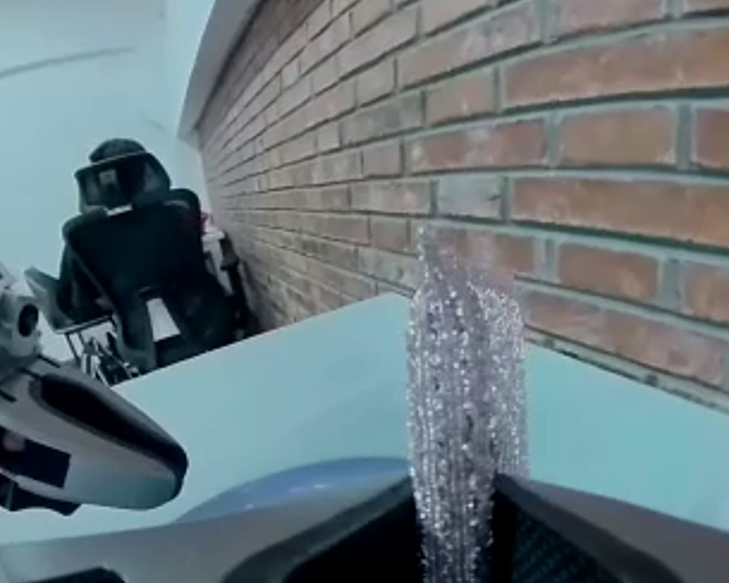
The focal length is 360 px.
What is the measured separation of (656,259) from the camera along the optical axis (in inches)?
9.01

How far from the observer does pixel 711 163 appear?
0.174 meters

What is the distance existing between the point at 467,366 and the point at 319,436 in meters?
0.224

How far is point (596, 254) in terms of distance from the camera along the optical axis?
0.910 feet

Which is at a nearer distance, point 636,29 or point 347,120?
point 636,29

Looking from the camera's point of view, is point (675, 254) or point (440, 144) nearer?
point (675, 254)

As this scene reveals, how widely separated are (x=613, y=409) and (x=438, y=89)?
395 mm

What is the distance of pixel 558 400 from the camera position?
0.867 feet

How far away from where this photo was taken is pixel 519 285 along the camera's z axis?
0.367 m

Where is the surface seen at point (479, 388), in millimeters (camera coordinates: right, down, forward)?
(30, 26, 90)

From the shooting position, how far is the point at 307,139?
0.771 metres

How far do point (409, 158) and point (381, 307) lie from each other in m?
0.216

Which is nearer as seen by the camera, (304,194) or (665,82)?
(665,82)

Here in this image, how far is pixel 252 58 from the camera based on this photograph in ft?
3.311

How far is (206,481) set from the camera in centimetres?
25.4

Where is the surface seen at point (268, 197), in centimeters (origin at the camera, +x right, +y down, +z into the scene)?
(-29.5, -28.5, 111.8)

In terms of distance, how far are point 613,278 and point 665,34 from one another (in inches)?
8.10

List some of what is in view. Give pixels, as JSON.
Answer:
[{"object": "silvery mesh scrubber", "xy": [462, 414]}]
